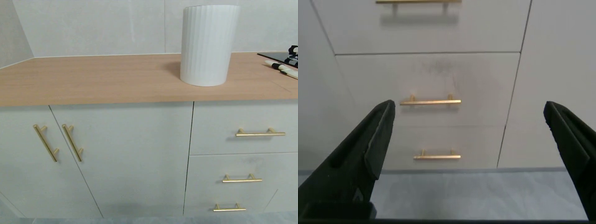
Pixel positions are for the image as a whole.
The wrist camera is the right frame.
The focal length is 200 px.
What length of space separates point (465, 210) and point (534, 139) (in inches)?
13.85

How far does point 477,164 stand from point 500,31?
0.487 meters

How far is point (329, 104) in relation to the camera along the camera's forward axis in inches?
20.92

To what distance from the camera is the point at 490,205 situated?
2.397 feet

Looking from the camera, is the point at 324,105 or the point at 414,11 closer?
the point at 414,11

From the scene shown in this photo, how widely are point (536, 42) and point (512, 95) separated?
0.142m

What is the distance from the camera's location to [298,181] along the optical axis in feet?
2.869

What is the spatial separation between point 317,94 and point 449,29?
0.364 m

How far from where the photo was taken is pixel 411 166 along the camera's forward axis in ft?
2.431

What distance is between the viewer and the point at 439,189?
790 mm

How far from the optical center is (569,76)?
1.552ft

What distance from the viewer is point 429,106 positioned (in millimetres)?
536

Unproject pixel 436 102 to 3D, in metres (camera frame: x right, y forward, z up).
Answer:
(-0.026, 0.501, 0.024)

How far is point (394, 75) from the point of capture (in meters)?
0.471

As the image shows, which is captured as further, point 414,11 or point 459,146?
point 459,146

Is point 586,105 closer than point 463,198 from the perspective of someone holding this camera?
Yes

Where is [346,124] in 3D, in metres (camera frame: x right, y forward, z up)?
(-0.283, 0.585, -0.036)
